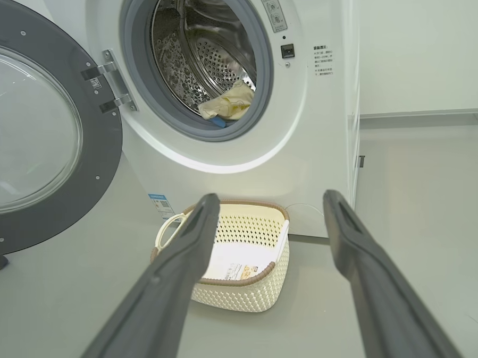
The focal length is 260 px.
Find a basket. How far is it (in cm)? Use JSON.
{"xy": [251, 231], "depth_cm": 69.1}
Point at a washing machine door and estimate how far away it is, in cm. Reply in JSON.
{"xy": [7, 129], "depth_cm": 43.8}
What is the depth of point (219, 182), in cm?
65.9
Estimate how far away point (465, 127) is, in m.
1.01
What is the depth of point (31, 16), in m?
0.44
